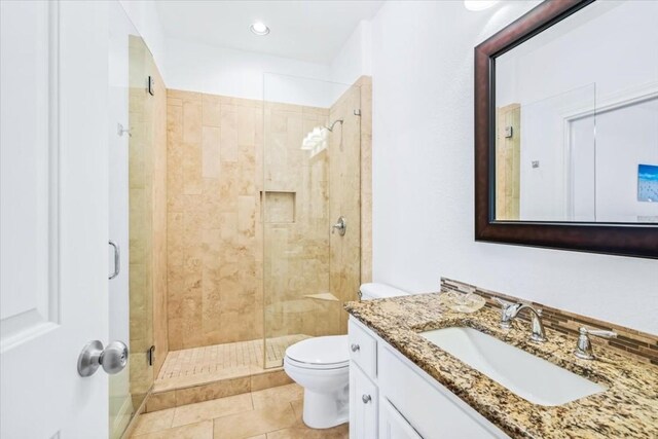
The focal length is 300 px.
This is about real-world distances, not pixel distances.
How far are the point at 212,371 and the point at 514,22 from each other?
103 inches

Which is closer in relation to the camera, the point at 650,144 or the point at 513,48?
the point at 650,144

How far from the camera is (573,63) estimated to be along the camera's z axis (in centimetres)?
95

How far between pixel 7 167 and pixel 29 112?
0.10m

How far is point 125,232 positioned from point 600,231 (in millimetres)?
2010

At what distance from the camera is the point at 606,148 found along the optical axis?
2.82 ft

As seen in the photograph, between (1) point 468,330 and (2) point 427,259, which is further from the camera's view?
(2) point 427,259

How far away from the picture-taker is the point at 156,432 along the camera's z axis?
1723 millimetres

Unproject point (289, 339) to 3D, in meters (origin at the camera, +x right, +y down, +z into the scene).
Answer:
(-0.31, 0.95, 2.38)

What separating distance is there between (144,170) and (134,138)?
0.73 feet

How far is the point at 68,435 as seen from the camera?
20.3 inches

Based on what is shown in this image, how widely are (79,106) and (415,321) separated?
1.11m

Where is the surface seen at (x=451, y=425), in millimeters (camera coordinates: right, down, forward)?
(296, 495, 721)

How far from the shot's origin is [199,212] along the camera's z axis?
262 cm

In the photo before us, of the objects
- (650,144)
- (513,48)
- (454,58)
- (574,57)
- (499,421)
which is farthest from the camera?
(454,58)

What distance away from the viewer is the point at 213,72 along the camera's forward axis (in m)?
2.65

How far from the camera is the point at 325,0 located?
204 cm

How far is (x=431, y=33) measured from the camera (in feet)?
5.22

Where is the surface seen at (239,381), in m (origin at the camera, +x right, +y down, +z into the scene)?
(-0.63, 1.13, 2.09)

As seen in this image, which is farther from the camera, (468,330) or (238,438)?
(238,438)

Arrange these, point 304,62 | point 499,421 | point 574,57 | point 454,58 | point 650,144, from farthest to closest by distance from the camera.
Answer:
point 304,62
point 454,58
point 574,57
point 650,144
point 499,421

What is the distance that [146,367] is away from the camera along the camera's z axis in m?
1.87

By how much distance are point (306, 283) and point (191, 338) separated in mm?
1121
